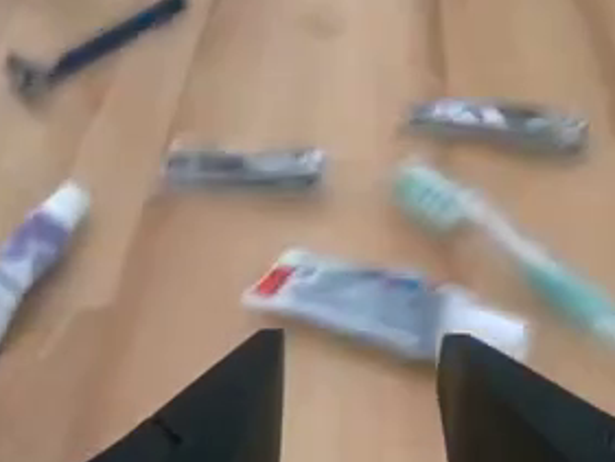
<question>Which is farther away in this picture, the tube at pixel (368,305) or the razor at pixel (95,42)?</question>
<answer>razor</answer>
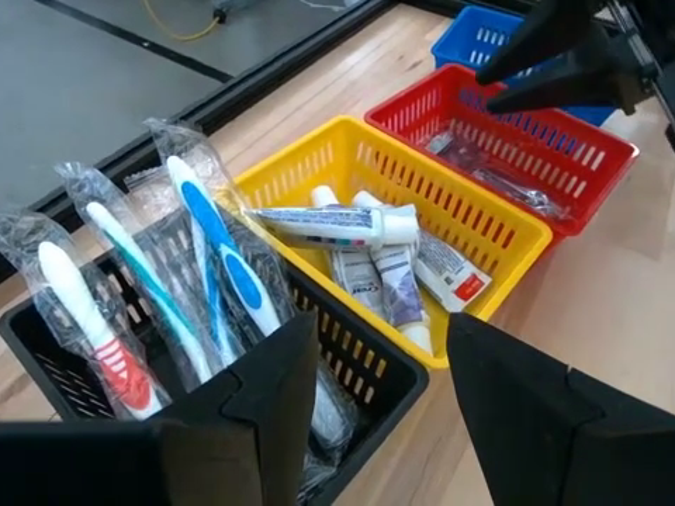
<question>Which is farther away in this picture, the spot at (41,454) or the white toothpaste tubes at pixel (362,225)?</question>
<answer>white toothpaste tubes at pixel (362,225)</answer>
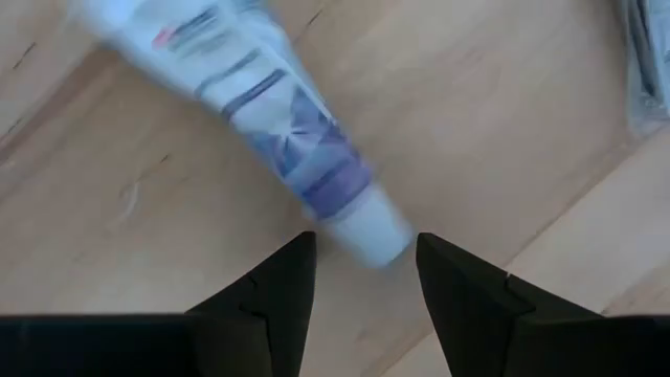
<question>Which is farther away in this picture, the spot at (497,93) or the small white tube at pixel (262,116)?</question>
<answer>spot at (497,93)</answer>
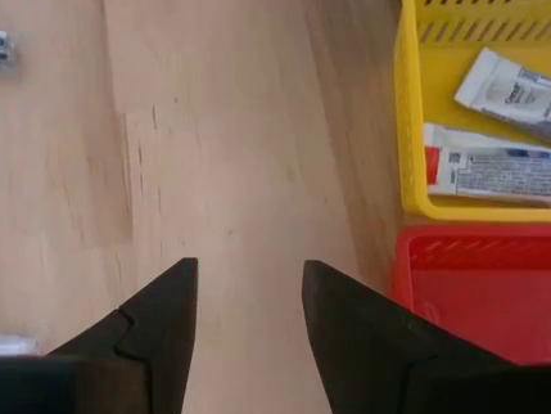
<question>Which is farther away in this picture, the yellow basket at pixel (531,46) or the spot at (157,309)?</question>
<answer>yellow basket at pixel (531,46)</answer>
